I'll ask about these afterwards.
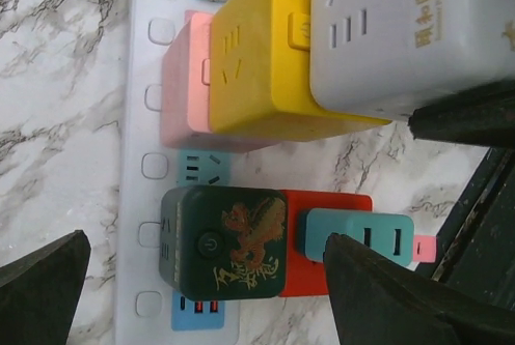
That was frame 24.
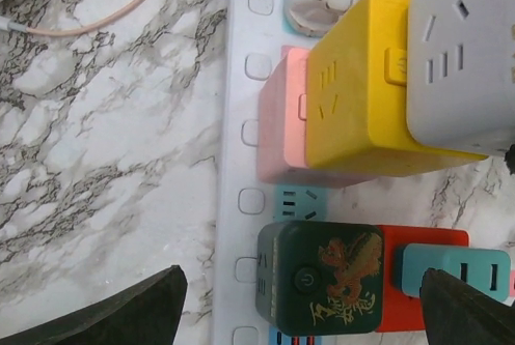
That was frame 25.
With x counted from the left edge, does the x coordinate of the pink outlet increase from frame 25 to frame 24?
no
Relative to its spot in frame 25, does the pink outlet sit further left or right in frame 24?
left
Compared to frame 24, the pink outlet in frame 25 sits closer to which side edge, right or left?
right
